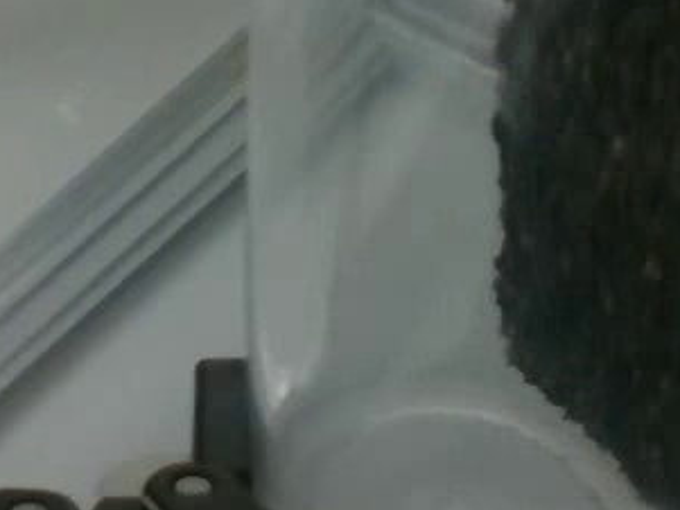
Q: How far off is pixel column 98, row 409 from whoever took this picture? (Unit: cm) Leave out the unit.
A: 85.0
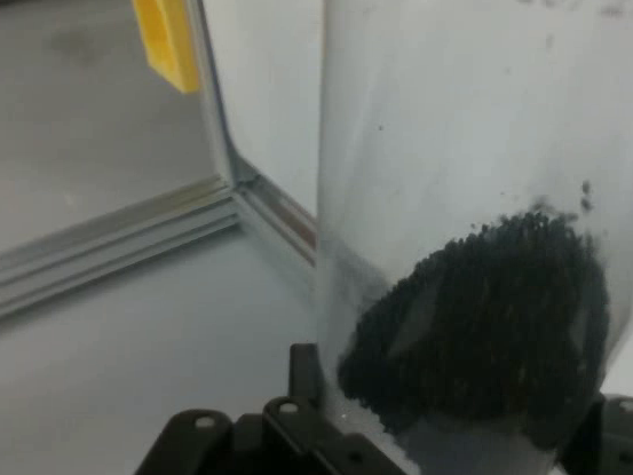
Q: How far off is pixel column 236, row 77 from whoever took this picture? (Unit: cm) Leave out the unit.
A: 73.0
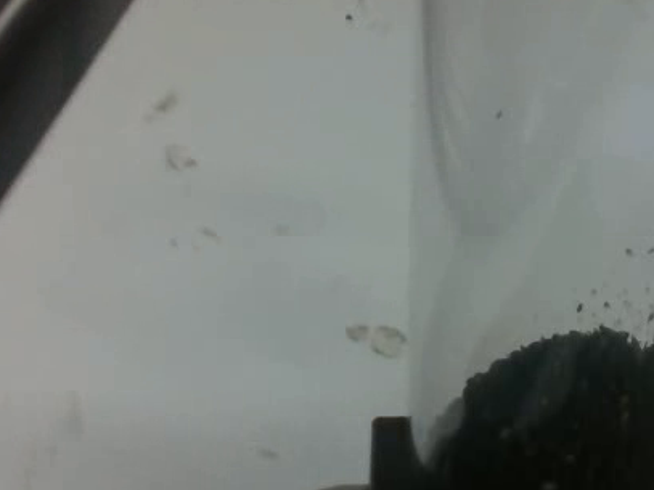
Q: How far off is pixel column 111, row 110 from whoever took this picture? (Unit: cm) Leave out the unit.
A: 42.0
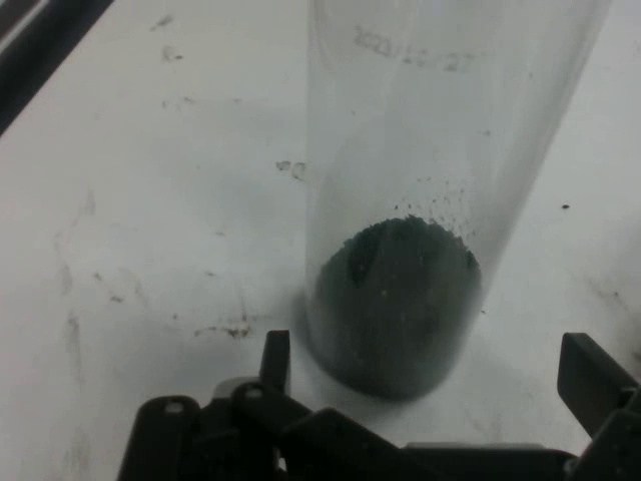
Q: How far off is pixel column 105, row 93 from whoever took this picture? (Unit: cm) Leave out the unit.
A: 34.1
